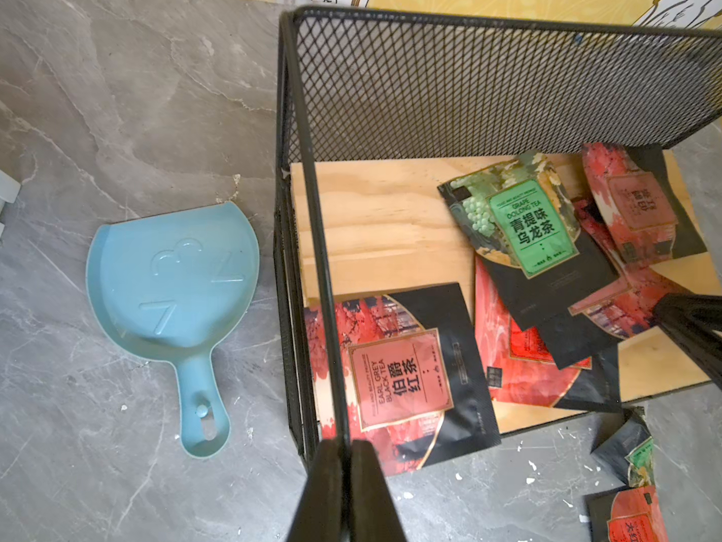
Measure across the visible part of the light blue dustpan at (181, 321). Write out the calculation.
Physical size ≈ 20.6 cm
Edge pixels: (162, 214), (207, 456)
Size in the image = √((207 − 162)² + (456 − 214)²) = 246 px
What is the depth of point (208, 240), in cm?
32.9
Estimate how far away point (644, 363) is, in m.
0.19
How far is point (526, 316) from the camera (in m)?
0.18
